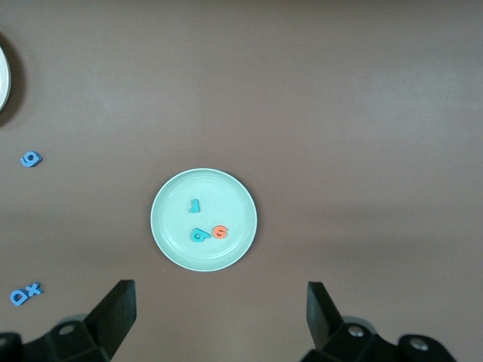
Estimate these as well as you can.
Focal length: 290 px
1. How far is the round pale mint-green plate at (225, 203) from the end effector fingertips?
39.9 centimetres.
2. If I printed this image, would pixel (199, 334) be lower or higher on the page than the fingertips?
Lower.
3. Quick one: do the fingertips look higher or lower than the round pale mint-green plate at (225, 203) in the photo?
Lower.
